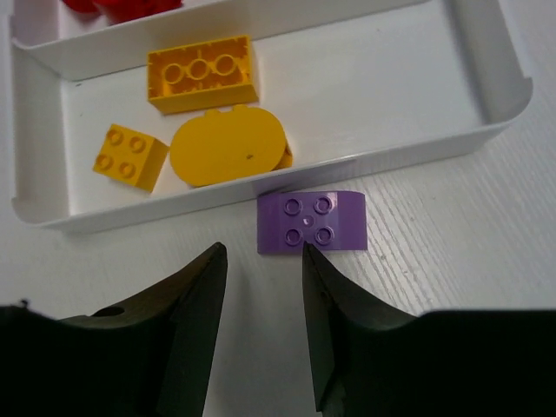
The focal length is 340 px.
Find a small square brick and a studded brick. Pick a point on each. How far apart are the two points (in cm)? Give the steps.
Small square brick: at (130, 156), depth ≈ 20.0 cm
Studded brick: at (200, 74), depth ≈ 20.6 cm
Difference in the image plane ≈ 6.5 cm
Depth difference = 20.6 − 20.0 = 0.6 cm
Total distance = √(difference in the image plane² + depth difference²) = √(6.5² + 0.6²) = 6.5 cm
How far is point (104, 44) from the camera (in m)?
0.203
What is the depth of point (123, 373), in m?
0.055
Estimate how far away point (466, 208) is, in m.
0.187
